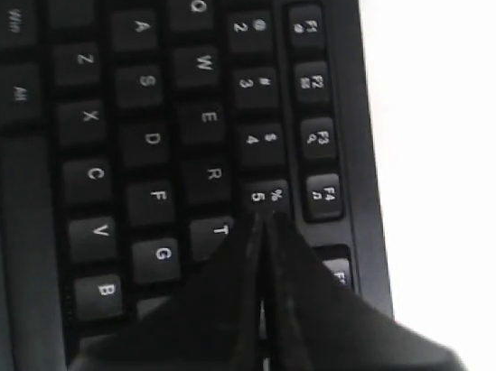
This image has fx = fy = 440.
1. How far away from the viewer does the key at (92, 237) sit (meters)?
0.143 m
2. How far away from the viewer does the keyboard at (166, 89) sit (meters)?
0.147 m
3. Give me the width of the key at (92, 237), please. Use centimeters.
1.4 cm
